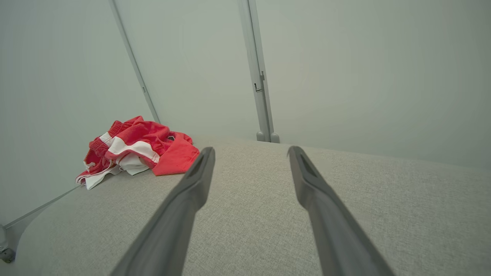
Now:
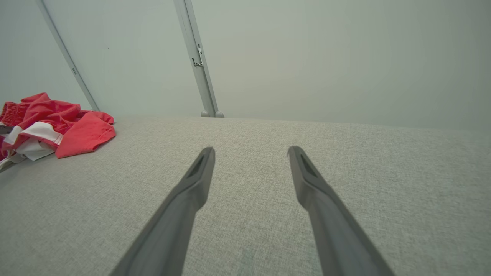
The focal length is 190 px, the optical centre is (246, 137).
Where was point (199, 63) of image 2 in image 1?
[261, 88]
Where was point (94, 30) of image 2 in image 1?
[166, 55]
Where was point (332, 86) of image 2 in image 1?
[405, 117]
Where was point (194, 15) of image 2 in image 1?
[261, 45]
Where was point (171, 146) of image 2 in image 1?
[261, 175]
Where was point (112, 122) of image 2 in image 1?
[191, 143]
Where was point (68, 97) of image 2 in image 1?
[137, 111]
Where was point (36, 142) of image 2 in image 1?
[136, 158]
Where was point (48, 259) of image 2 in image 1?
out of view
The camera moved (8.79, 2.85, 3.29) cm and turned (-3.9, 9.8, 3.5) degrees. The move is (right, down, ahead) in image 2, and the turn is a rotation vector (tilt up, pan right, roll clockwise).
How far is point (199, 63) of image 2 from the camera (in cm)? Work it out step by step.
Same point in image 1: (261, 88)
Lens distortion: small
With the camera's turn undone = (261, 88) rotated by (3.9, -9.8, -3.5) degrees = (225, 74)
Disparity in x = 225 − 199 = 26 px
Pixels from centre = 225 − 246 = -21 px
Depth = (focal length × move right − pixels from centre × move ahead) ÷ disparity = (190 × 8.79 − (-21) × 3.29) ÷ 26 = (1670.1 − (-69.09)) ÷ 26 = 1739.19 ÷ 26 = 66.9 cm
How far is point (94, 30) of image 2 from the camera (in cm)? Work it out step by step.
Same point in image 1: (166, 55)
Lens distortion: too large to triangulate
Estimated depth ≈ 81.2 cm
